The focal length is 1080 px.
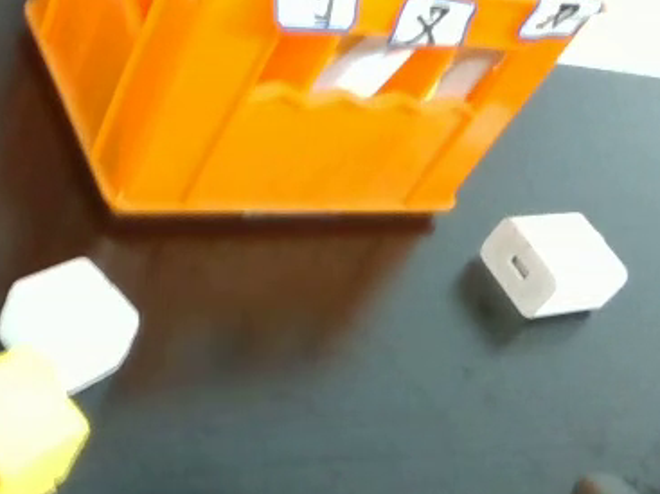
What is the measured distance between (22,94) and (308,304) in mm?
167

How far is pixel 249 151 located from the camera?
47.3 cm

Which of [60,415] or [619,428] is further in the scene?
[619,428]

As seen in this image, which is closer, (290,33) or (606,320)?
(290,33)

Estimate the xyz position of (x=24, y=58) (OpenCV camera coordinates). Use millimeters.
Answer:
(-149, -93, 525)

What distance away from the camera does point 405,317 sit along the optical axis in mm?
520

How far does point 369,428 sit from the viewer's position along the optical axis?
1.494 ft

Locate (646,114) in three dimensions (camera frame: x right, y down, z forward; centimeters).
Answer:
(22.8, -9.6, 82.4)

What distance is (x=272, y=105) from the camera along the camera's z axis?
45.5cm

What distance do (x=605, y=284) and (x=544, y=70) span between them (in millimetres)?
117

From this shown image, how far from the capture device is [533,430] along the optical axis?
504mm

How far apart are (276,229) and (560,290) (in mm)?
143

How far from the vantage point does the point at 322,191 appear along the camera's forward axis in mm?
525

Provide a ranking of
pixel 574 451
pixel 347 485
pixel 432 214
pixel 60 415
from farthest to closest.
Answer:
1. pixel 432 214
2. pixel 574 451
3. pixel 347 485
4. pixel 60 415

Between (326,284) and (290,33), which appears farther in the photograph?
(326,284)

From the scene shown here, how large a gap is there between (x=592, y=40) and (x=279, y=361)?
467 millimetres

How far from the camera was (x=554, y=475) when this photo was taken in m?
0.49

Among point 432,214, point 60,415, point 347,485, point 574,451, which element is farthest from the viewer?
point 432,214

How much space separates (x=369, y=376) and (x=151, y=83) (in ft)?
0.52

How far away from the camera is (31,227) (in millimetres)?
445

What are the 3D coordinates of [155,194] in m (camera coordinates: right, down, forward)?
(-0.076, -0.023, 0.470)

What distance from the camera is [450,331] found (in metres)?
0.53

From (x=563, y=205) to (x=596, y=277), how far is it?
0.11 metres
